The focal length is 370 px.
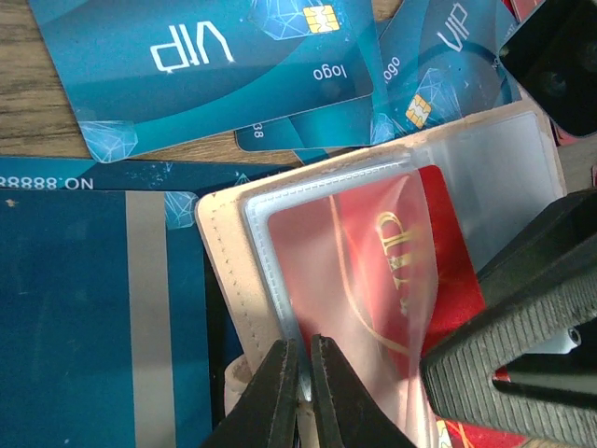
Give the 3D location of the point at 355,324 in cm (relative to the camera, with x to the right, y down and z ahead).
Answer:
(1.5, 2.8, 10.5)

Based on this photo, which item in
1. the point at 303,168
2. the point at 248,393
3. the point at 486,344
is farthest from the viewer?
the point at 303,168

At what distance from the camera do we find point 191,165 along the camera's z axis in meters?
0.094

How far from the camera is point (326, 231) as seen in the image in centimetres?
10.3

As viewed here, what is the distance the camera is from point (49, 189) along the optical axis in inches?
3.11

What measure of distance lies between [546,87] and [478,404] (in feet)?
0.355

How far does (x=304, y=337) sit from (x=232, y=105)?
65 mm

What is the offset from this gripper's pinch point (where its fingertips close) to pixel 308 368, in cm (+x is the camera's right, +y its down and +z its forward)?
(0.1, 0.3, 0.1)

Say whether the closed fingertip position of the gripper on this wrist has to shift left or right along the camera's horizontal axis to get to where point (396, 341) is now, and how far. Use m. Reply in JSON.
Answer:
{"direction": "right", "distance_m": 0.028}

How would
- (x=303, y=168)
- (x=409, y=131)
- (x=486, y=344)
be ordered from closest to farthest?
(x=486, y=344), (x=303, y=168), (x=409, y=131)

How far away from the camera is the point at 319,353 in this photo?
0.264ft

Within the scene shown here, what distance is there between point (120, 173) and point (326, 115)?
6.1 centimetres

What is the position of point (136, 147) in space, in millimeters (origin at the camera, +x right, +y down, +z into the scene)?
(-40, -19, 88)

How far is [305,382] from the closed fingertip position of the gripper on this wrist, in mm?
6

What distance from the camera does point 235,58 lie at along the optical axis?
101 millimetres

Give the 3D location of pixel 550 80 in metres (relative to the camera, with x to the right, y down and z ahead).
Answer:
(0.085, -0.050, 0.123)

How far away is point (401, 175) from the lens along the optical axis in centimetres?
11.5

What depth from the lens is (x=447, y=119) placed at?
0.136 m

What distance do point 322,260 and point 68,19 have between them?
0.085 metres

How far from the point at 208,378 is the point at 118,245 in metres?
0.039

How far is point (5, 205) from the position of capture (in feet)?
0.246

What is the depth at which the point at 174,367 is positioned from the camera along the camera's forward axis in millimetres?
87

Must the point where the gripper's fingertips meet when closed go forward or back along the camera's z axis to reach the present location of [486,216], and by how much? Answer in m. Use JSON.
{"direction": "forward", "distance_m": 0.043}

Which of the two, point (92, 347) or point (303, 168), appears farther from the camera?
point (303, 168)

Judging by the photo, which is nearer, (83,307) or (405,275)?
(83,307)

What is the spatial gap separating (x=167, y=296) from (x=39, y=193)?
0.035 meters

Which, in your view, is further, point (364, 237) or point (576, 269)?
point (364, 237)
